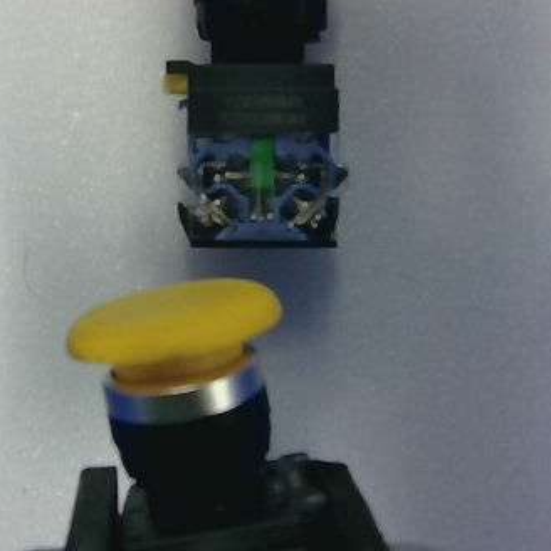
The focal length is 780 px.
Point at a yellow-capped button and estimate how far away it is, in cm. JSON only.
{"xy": [183, 330], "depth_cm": 14.3}
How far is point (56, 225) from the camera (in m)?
0.201
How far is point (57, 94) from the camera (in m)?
0.199
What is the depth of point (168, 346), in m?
0.141
